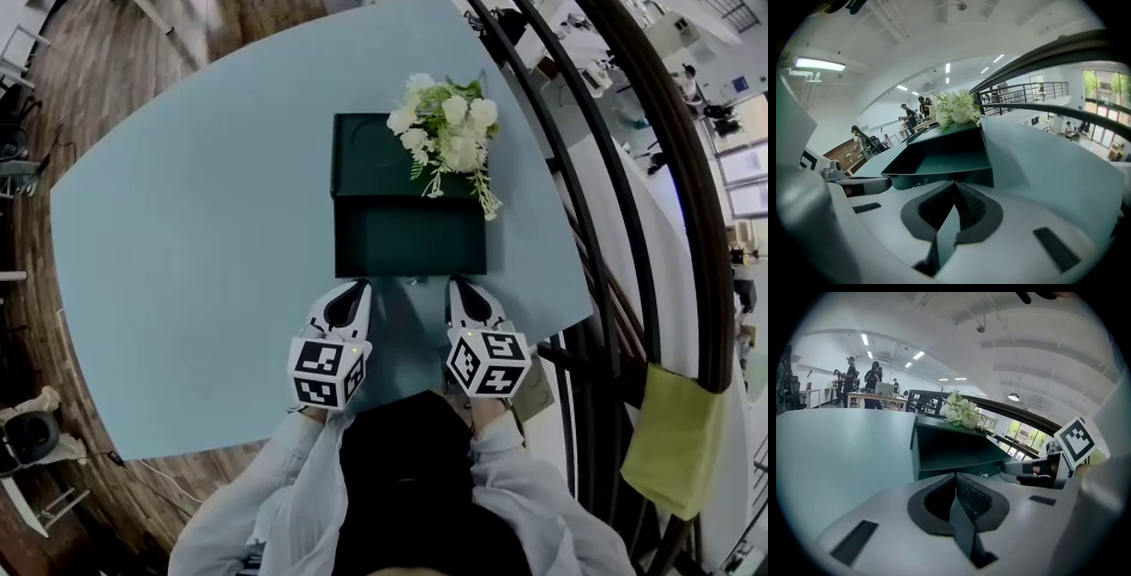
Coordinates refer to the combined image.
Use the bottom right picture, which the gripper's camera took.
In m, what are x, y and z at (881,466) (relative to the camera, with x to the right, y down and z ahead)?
(-0.130, 0.058, 0.116)

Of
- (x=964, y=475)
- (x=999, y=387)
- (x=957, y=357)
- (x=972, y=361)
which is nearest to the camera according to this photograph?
(x=964, y=475)

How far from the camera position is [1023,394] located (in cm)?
365.3

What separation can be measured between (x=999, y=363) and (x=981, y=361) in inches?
33.04

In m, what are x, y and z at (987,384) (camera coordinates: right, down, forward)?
(1.681, -2.488, 3.754)

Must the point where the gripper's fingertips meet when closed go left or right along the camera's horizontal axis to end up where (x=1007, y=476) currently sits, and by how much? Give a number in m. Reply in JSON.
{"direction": "right", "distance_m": 0.147}

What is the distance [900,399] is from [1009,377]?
462.0 cm

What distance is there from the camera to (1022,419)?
42.7 cm

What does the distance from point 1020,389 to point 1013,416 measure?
15.993ft

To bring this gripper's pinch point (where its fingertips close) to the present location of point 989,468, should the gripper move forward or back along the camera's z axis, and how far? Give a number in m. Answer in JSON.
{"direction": "forward", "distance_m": 0.044}

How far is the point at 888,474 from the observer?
111 millimetres

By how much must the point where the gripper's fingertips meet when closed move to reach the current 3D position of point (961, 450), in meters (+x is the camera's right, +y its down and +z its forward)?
(0.017, 0.001, 0.158)

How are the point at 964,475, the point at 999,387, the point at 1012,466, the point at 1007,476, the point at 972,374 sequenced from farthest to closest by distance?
the point at 999,387, the point at 972,374, the point at 1007,476, the point at 1012,466, the point at 964,475

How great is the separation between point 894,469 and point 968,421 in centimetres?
24.9

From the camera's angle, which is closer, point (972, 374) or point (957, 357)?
point (957, 357)

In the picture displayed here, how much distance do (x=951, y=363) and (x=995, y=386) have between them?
3.096 m

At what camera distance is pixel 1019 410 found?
42.7cm

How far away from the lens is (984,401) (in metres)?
0.592

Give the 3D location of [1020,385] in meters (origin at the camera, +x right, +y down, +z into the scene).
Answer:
(3.361, -2.433, 3.206)

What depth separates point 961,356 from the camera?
2214 mm

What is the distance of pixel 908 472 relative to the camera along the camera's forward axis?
0.132 metres

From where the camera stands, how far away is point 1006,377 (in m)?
3.305

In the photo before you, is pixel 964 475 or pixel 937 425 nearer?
pixel 964 475

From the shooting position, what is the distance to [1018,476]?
0.134 meters

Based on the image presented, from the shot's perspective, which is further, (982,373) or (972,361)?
(982,373)

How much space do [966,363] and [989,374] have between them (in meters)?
1.578

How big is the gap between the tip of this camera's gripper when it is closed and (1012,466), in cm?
12.2
